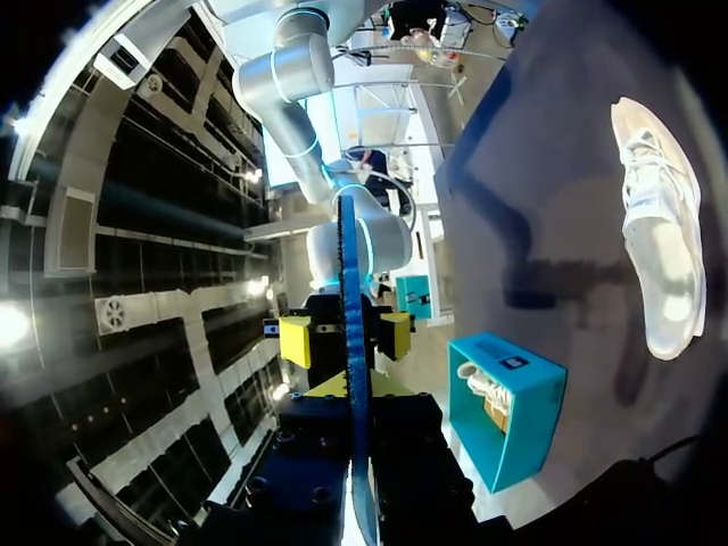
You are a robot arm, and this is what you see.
the point at column 504, row 180 camera depth: 47 centimetres
Distance (the point at column 190, row 218, the point at column 276, row 269): 368 centimetres
the point at column 190, row 218 depth value: 478 centimetres
depth diff the point at column 221, row 113 - the point at column 440, row 140: 250 centimetres
greater camera distance (the point at column 522, row 191, the point at column 276, row 269): the point at column 276, row 269
Distance (the point at column 440, row 140, the point at column 221, row 113): 655 centimetres
